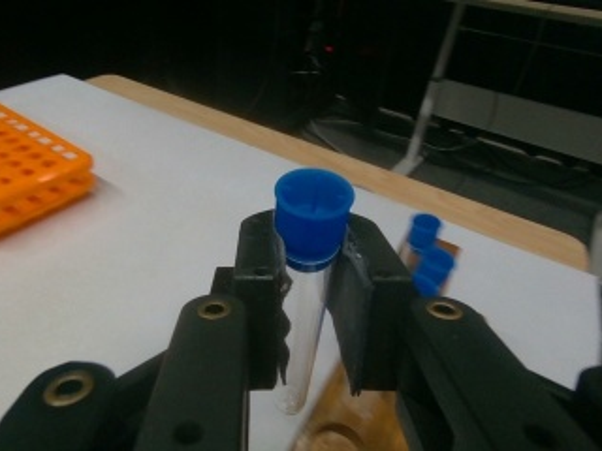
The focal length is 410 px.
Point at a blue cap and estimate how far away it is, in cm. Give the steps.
Pixel: (313, 192)
Opposite edges: (314, 170), (314, 264)
Span in the image = 264 − 170 = 94 px
Physical span ≈ 2.0 cm
Distance = focal length × physical span / span in the image = 410 × 2.0 / 94 = 8.7 cm
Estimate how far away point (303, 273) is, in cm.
8.9
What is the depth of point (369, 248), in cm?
8.4
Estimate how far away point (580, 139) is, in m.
1.43
